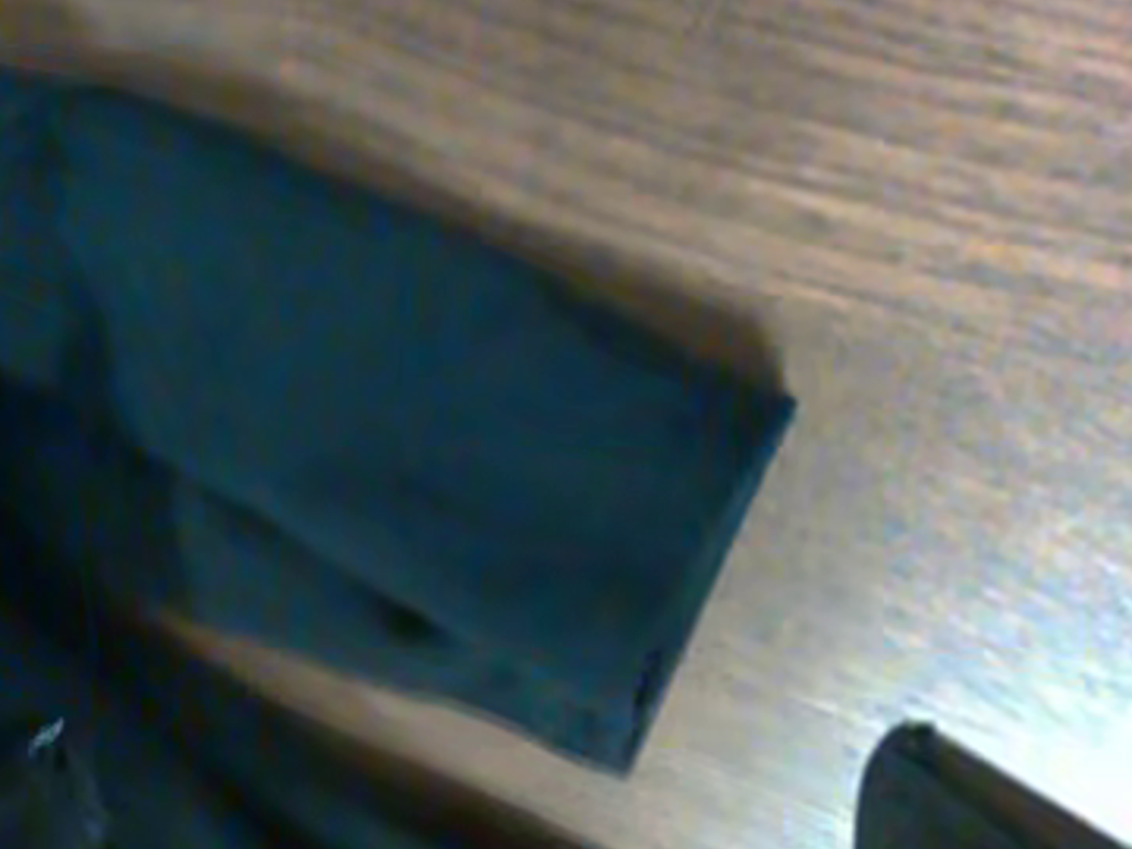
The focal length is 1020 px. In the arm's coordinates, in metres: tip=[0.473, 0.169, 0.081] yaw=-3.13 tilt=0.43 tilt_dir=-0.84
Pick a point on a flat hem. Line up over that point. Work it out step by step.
Flat hem: pixel (683, 567)
Where the gripper would land: (602, 578)
Offset right in the image ≈ 0.013 m
Offset up in the image ≈ 0.002 m
Image right, in the arm's axes = (cos(yaw), sin(yaw)) = (cos(-3.13), sin(-3.13)) = (-1.000, -0.012)
Image up, in the arm's axes = (-sin(yaw), cos(yaw)) = (0.012, -1.000)
Move = offset right × image right + offset up × image up = 0.013 × (-1.000, -0.012) + 0.002 × (0.012, -1.000) = (-0.013, -0.002) m
Goal = tip + move = (0.473, 0.169) + (-0.013, -0.002) = (0.460, 0.167) m
Length of the move = √((-0.013)² + (-0.002)²) = 0.013 m
Lined up already (within 0.02 m)? 0.013 < 0.02, so yes
